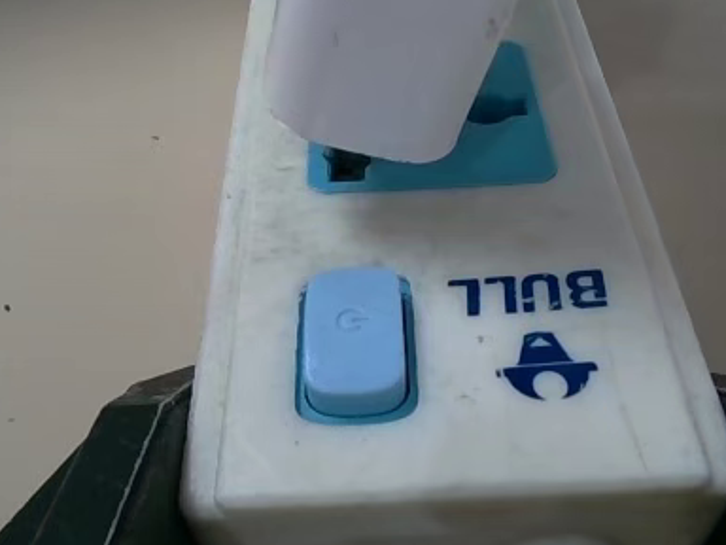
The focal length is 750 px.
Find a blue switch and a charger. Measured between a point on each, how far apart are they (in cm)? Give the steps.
Blue switch: at (352, 343), depth ≈ 7.8 cm
Charger: at (394, 0), depth ≈ 7.2 cm
Gap across the image ≈ 3.4 cm
Depth gap = 7.8 − 7.2 = 0.6 cm
Total distance = √(gap across the image² + depth gap²) = √(3.4² + 0.6²) = 3.5 cm
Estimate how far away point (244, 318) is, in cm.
8.4
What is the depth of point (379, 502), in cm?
7.1
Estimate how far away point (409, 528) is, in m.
0.074
